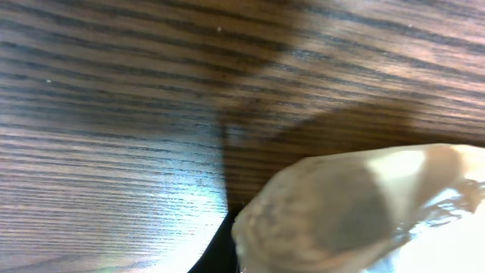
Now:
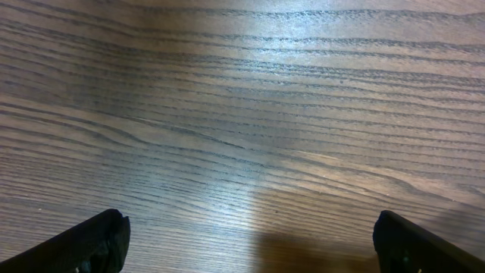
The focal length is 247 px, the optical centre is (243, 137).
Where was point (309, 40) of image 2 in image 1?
out of view
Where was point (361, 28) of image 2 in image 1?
out of view
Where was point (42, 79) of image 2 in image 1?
out of view
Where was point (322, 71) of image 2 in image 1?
out of view
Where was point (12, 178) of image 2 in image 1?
out of view
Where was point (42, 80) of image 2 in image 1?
out of view
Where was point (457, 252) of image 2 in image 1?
on the gripper
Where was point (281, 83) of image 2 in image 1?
out of view
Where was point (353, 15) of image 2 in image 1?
out of view
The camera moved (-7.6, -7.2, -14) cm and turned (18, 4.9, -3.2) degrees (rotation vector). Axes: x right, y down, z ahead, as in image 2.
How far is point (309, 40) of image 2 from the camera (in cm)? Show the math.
In image 1: out of view, so can't triangulate
Depth by eye ≈ 13.8 cm
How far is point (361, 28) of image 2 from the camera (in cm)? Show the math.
In image 1: out of view, so can't triangulate
Depth by eye ≈ 13.7 cm
